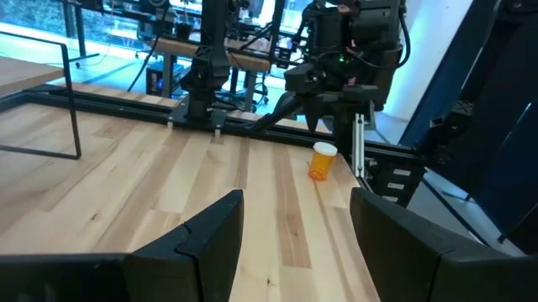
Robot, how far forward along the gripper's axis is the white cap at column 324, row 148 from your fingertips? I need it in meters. 0.407 meters.
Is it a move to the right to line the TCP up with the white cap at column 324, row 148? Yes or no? Yes.
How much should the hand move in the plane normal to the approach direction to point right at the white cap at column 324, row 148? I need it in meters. Right 0.090 meters; down 0.116 meters.
